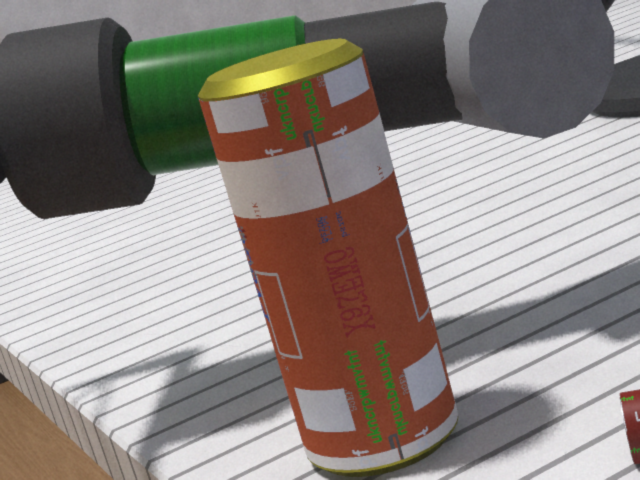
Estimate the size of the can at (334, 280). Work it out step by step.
Actual size ≈ 13.7 cm
Edges: (275, 52), (385, 472)
Apparent size = √((385 − 275)² + (472 − 52)²) = 434 px
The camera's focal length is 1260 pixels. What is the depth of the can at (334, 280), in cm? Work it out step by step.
Distance = focal length × actual size ÷ apparent size = 1260 × 13.7 ÷ 434 = 39.8 cm
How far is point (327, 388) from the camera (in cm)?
39.3
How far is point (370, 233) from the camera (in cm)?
38.2
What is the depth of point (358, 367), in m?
0.39
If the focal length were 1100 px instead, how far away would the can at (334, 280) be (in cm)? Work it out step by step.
Distance = focal length × actual size ÷ apparent size = 1100 × 13.7 ÷ 434 = 34.7 cm
